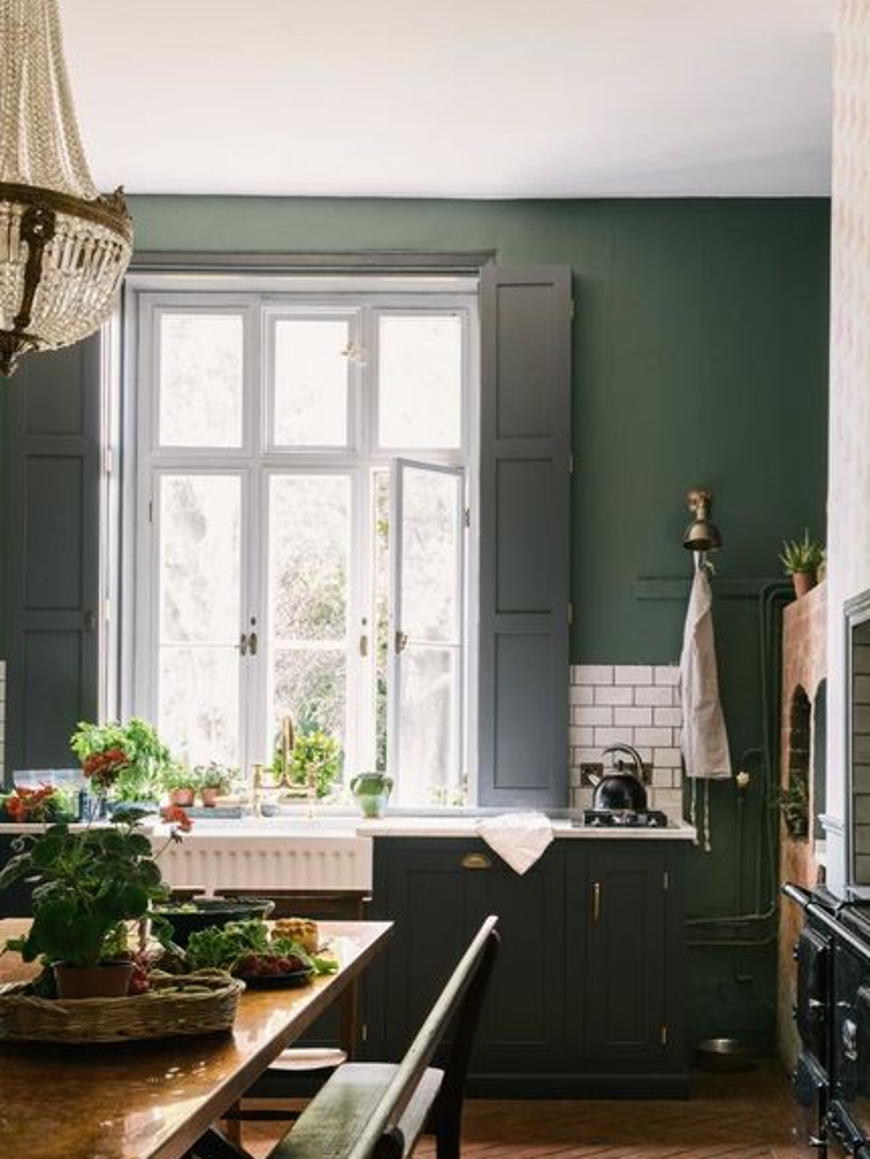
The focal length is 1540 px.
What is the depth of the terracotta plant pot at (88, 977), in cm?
298.8
